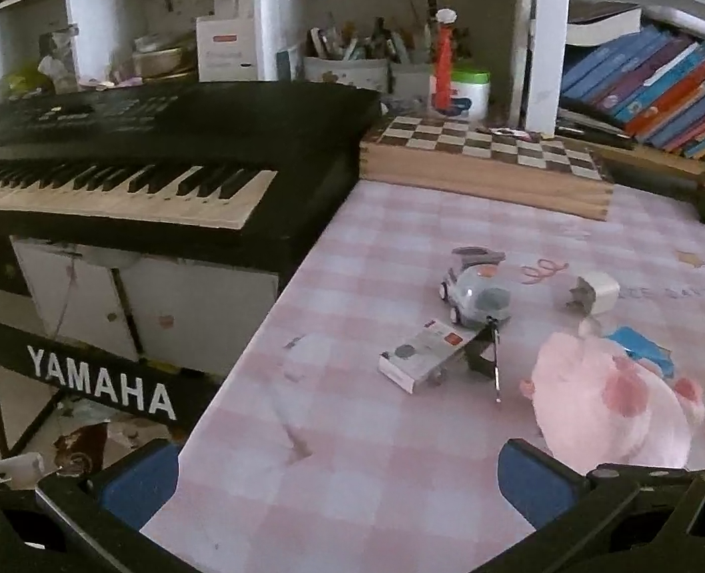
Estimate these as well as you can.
Which object, the spot at (609, 455) or the spot at (363, 519), has more distance to the camera?
The spot at (363, 519)
I'd like the distance from the camera to the spot at (275, 544). Don't use digits.
Two hundred fifteen millimetres
Please estimate how far the spot at (275, 544) lies from the spot at (625, 315). Don't use digits.
Three hundred twenty-two millimetres
So how far away from us is the spot at (22, 441) in this picture? Don't use digits.
One thousand seventy-eight millimetres
I want to know how far the spot at (22, 441) is from the spot at (609, 455). Don't use digits.
One thousand three hundred seventy-four millimetres
how far the spot at (575, 239) from the spot at (363, 519)
Don't use digits.
Three hundred sixty-seven millimetres
